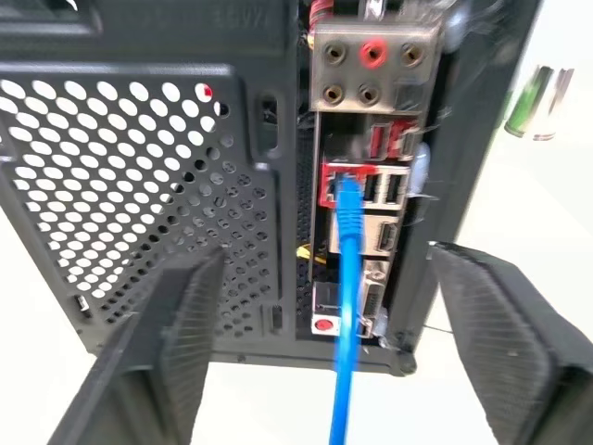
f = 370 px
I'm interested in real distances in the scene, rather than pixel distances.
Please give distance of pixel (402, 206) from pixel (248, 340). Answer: Best guess: 112 mm.
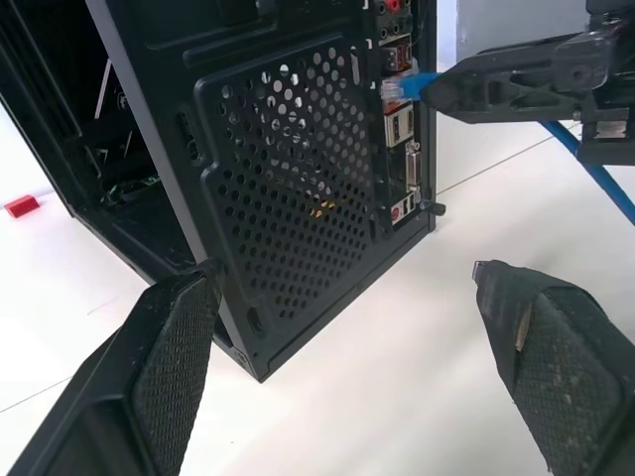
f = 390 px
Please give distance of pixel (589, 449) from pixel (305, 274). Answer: Best guess: 172 mm.
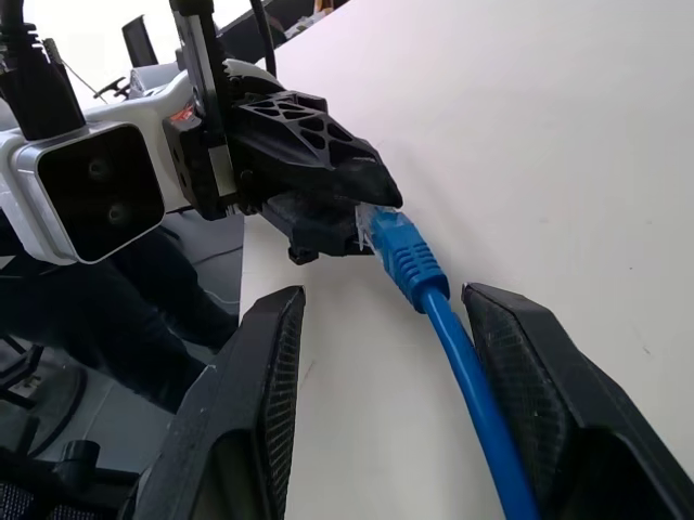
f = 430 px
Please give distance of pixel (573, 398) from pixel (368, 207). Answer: Best guess: 82 mm.
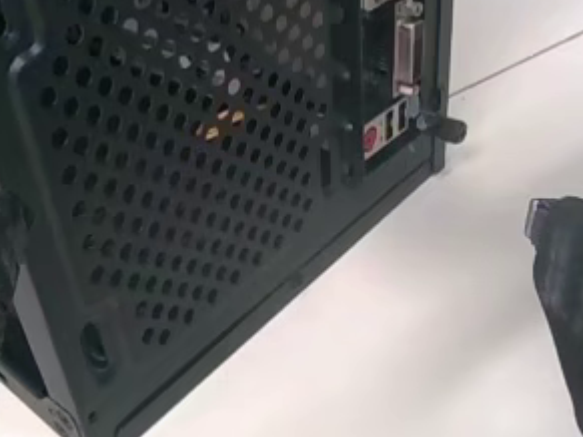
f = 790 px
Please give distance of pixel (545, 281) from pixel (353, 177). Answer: Best guess: 185 mm.
